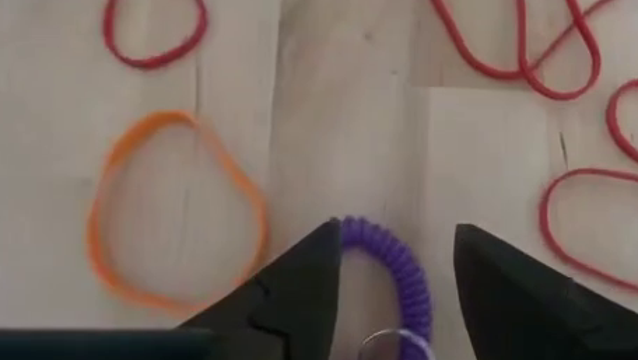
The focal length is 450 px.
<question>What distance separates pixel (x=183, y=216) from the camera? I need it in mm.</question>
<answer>around 150 mm</answer>
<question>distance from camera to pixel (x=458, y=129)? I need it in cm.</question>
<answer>around 14.6 cm</answer>
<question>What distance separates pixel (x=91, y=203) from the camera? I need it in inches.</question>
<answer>around 6.0 in</answer>
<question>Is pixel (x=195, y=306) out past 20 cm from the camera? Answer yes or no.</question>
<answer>no</answer>
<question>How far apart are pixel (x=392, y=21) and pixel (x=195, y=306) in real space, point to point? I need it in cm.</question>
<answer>around 11.4 cm</answer>
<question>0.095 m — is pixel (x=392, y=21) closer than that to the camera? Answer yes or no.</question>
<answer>no</answer>
